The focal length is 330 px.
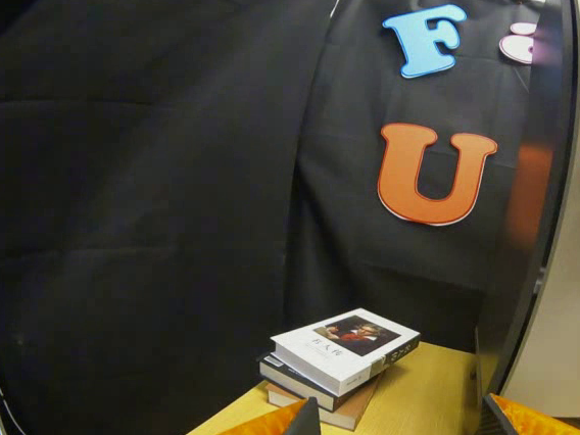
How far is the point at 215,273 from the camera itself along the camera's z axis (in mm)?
805

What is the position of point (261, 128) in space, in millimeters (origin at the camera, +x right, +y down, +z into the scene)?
(-85, -254, 807)

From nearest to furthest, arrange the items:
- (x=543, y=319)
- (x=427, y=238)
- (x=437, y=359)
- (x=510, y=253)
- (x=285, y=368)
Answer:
(x=543, y=319) → (x=510, y=253) → (x=285, y=368) → (x=437, y=359) → (x=427, y=238)

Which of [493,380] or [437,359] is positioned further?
[437,359]

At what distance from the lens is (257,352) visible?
0.922 meters

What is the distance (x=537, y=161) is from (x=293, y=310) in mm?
819

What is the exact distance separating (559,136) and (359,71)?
0.706 metres

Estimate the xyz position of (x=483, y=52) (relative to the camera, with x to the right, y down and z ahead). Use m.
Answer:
(0.472, -0.559, 0.695)

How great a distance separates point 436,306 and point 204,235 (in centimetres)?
60.8

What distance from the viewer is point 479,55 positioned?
2.300ft

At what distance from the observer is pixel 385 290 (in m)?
0.805

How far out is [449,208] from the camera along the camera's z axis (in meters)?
0.725

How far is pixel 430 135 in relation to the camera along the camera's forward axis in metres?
0.761

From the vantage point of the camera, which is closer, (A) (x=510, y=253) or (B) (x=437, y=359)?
(A) (x=510, y=253)

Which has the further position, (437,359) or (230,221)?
(230,221)

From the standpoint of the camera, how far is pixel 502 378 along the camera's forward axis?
28.5 cm

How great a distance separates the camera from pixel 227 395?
86.0 cm

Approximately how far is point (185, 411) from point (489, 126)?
121.0cm

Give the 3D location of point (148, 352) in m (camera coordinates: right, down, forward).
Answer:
(-0.385, 0.344, 0.701)

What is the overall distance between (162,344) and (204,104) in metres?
0.633

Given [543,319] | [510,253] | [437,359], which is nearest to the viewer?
[543,319]

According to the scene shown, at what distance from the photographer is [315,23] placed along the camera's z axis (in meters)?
0.803

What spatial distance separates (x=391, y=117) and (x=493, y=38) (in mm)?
426
